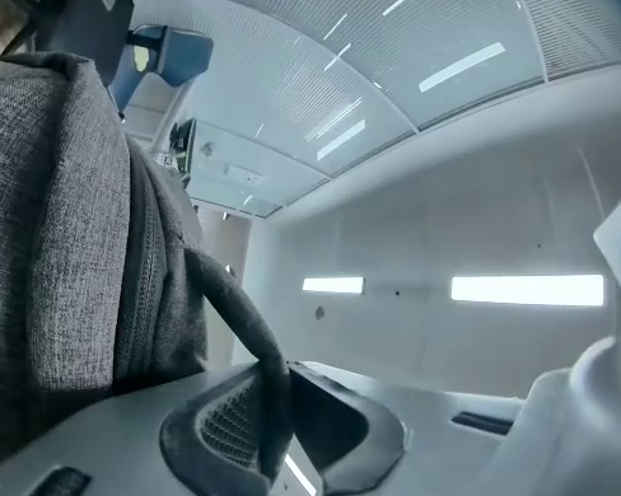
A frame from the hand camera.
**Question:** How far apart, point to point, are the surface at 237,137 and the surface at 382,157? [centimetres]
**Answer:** 144.6

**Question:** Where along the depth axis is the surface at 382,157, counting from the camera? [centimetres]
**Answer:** 186.7

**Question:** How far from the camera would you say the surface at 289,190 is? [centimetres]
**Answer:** 269.7

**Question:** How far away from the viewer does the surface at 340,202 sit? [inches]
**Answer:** 116.5

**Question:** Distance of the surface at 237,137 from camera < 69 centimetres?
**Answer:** No.

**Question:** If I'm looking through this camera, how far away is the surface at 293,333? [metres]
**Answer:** 3.825

